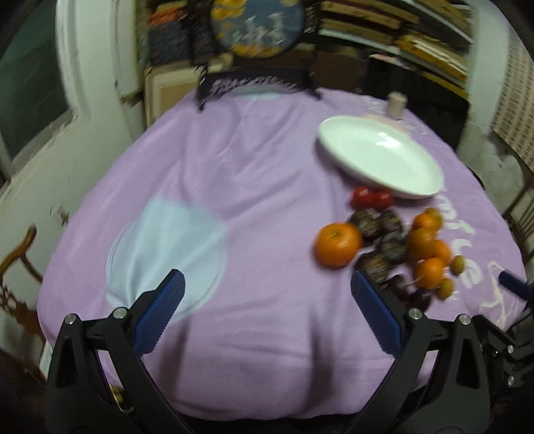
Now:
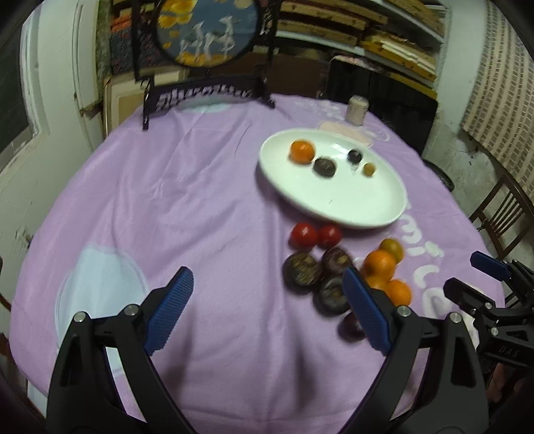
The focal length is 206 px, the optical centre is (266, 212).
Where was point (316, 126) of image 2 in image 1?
[362, 116]
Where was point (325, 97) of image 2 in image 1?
[365, 93]
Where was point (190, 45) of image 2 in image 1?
[242, 37]
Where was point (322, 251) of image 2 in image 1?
[377, 213]
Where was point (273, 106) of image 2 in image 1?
[319, 98]
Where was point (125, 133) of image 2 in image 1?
[180, 114]
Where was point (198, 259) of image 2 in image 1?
[271, 210]
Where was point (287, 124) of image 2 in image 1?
[336, 112]
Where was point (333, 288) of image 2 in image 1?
[392, 240]
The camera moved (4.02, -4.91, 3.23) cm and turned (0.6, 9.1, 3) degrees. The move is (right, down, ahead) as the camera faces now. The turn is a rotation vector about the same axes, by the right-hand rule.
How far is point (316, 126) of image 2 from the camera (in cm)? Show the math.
In image 1: (362, 116)
Lens distortion: too large to triangulate
Depth by eye ≈ 51.3 cm
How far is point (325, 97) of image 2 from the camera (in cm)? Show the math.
In image 1: (365, 93)
Lens distortion: too large to triangulate
Depth by eye ≈ 112.1 cm
